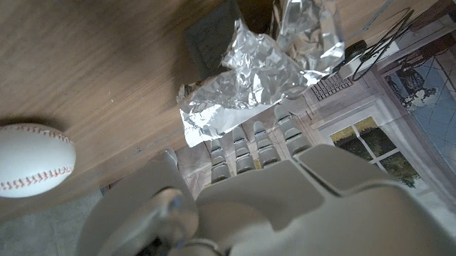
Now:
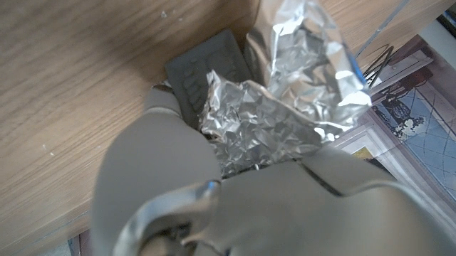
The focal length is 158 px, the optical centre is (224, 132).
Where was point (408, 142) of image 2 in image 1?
[415, 113]
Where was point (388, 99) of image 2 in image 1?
[403, 69]
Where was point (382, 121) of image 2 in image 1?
[393, 92]
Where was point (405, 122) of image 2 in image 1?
[416, 93]
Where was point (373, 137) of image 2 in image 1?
[381, 107]
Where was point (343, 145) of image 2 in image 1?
[349, 114]
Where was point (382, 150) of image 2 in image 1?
[388, 120]
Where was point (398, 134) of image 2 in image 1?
[407, 104]
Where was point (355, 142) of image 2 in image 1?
[361, 111]
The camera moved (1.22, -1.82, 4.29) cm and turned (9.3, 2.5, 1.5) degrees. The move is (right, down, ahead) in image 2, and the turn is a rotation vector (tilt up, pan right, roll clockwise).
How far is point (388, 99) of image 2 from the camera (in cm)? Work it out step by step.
In image 1: (403, 69)
Lens distortion: small, but non-square pixels can throw off triangulation
Depth ≈ 55.7 cm
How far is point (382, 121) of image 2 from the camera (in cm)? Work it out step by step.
In image 1: (393, 92)
Lens distortion: small
Without the rotation = (393, 92) rotated by (-9.3, -2.5, -1.5) degrees = (374, 116)
Shift in x = 374 - 382 = -8 px, too small to triangulate
Depth ≈ 55.8 cm
